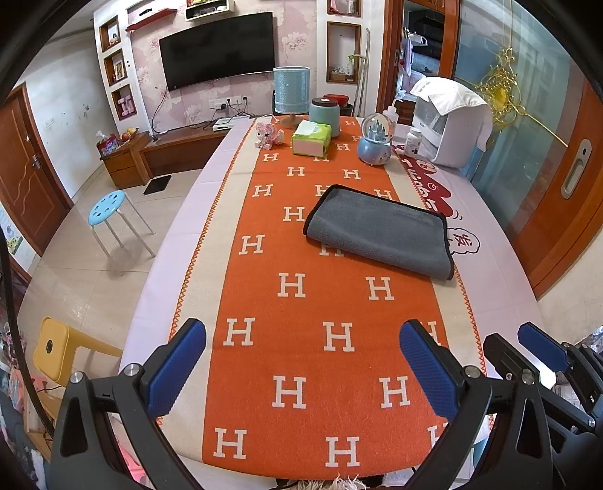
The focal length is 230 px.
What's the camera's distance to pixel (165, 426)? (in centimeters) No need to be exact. The camera sees pixel (165, 426) at a depth of 23 cm.
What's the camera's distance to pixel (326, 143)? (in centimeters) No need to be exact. The camera sees pixel (326, 143) at a depth of 65 cm.
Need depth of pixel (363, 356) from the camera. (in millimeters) Along the camera's viewing axis, pixel (363, 356) is 309 mm out.
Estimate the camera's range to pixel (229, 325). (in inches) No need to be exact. The estimated depth of pixel (229, 325) from the camera is 13 in.
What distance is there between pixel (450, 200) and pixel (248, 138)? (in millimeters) A string stretched from pixel (450, 200) to pixel (248, 138) would measure 712 mm.
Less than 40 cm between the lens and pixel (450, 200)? no
